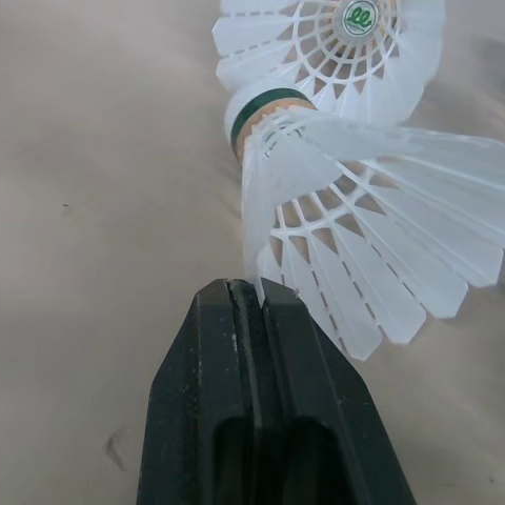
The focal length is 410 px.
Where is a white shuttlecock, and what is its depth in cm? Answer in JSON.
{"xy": [363, 57], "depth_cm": 15.6}
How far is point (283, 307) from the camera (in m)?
0.073
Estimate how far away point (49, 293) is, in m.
0.106
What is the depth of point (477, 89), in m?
0.176
